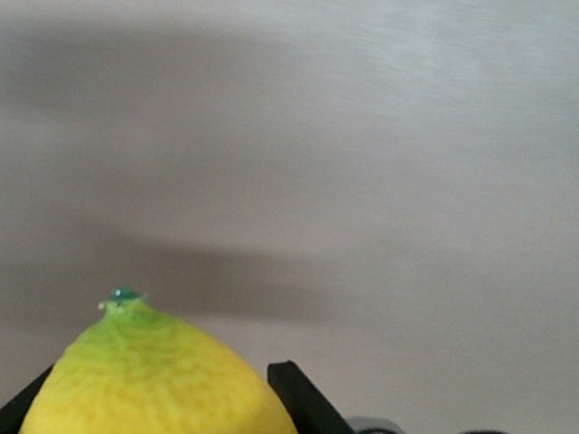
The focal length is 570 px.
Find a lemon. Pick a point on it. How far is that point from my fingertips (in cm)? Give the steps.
Where the fingertips would meet: pixel (175, 374), depth ≈ 16.4 cm
Lemon: pixel (153, 423), depth ≈ 10.5 cm
Ahead = object depth - fingertip depth = 10.5 - 16.4 = -5.9 cm
Right of the fingertips ≈ 0.0 cm
Down from the fingertips ≈ -1.2 cm
Total distance = √(ahead² + right² + down²) = √((-5.9)² + 0.0² + (-1.2)²) = 6.0 cm
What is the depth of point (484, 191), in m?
0.208
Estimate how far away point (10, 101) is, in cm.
21.7
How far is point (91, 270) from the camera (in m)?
0.229
